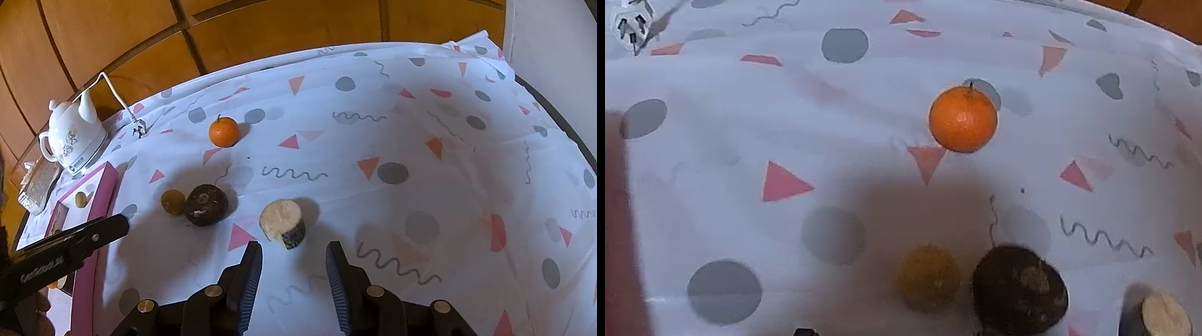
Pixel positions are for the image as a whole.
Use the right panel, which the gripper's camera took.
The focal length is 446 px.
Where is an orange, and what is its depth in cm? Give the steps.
Pixel: (964, 118)
Edge pixels: (928, 117), (998, 117)
Span in pixels = 998 - 928 = 70 px
Real span ~ 4.0 cm
Depth = focal length * real span / span in pixels = 446 * 4.0 / 70 = 25.5 cm
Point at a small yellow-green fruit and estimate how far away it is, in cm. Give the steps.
Pixel: (927, 277)
Edge pixels: (919, 311), (938, 246)
Span in pixels = sqrt((938 - 919)**2 + (311 - 246)**2) = 68 px
Real span ~ 2.8 cm
Depth = focal length * real span / span in pixels = 446 * 2.8 / 68 = 18.4 cm
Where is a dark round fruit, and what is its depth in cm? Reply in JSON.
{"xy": [1019, 290], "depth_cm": 18.2}
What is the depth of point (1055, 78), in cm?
32.8
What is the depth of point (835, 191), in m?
0.218
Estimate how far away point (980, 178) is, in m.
0.249
